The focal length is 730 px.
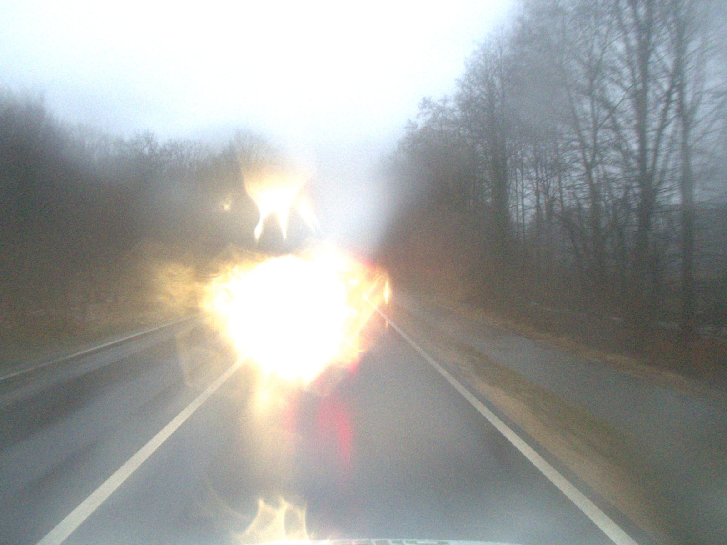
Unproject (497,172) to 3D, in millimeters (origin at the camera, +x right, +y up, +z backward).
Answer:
(6889, 4898, -37744)

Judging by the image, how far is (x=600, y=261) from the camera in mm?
28218

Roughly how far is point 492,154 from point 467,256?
1772cm

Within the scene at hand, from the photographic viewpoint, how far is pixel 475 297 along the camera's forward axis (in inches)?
1670

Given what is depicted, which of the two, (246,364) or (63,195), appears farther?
(63,195)

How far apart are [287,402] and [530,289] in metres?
41.7

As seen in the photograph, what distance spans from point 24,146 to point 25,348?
1885 centimetres

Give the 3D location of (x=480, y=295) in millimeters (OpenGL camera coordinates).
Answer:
(6730, -1247, -42101)

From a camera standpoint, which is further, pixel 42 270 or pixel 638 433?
pixel 42 270

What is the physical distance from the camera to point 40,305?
2617 cm

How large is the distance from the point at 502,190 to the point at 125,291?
73.3ft

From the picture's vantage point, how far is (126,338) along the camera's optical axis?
1696 centimetres

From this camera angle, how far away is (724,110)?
19945 millimetres

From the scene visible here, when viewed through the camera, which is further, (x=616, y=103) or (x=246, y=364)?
(x=616, y=103)

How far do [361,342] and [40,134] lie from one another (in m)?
16.3

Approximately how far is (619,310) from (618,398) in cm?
1649

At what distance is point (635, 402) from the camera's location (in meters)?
9.89

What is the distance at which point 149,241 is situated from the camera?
4178 cm

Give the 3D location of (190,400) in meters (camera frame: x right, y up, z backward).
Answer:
(-1.90, -1.34, -8.04)

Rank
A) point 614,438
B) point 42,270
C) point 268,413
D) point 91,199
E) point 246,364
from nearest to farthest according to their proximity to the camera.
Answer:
point 614,438 → point 268,413 → point 246,364 → point 42,270 → point 91,199

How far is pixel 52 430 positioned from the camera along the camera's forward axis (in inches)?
279

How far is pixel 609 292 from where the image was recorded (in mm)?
25325

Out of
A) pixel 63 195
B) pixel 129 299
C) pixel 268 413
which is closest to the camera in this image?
pixel 268 413
